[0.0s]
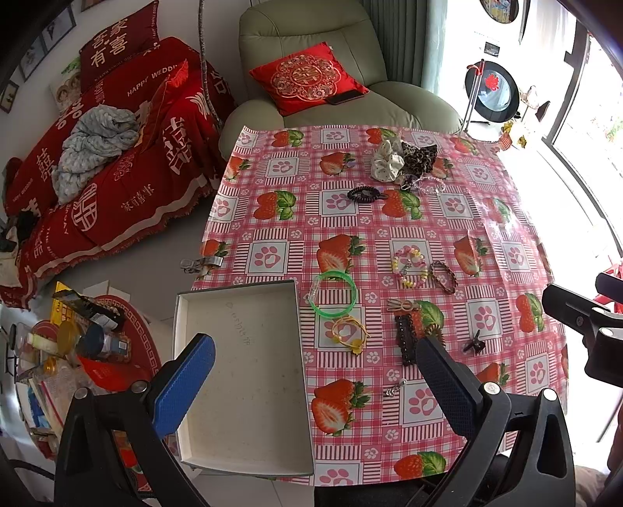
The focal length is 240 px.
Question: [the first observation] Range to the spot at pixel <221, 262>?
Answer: 43.1 centimeters

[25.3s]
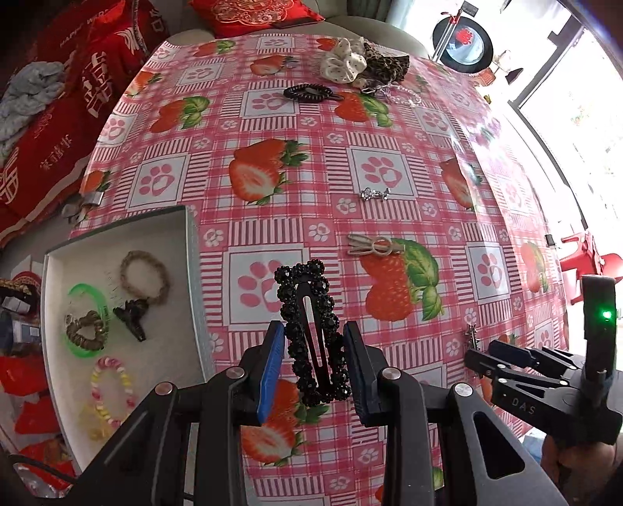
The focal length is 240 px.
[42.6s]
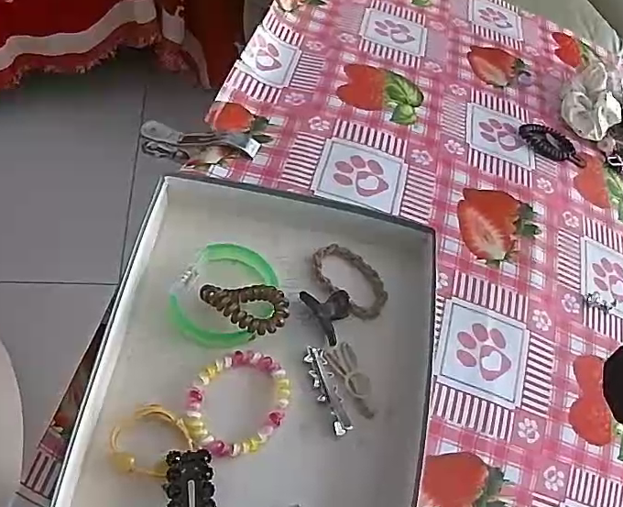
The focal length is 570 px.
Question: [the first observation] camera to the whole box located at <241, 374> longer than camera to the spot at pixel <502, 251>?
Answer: no

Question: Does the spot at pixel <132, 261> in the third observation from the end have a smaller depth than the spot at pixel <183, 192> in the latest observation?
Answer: no

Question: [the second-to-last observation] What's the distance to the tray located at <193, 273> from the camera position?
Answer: 17.2 centimeters

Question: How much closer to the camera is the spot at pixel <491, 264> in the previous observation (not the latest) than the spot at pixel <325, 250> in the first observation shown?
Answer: 18.2 centimeters

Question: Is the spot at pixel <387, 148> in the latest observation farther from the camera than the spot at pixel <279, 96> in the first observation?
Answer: no

